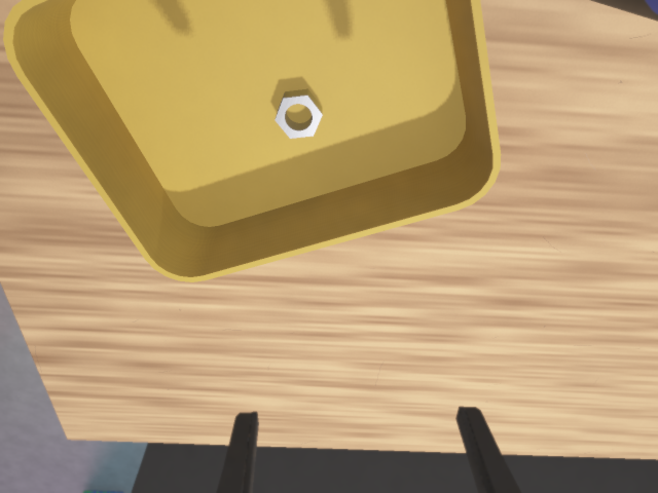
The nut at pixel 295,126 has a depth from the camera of 7 in.
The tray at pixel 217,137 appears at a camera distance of 8 in.
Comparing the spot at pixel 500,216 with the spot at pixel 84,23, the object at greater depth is the spot at pixel 500,216.
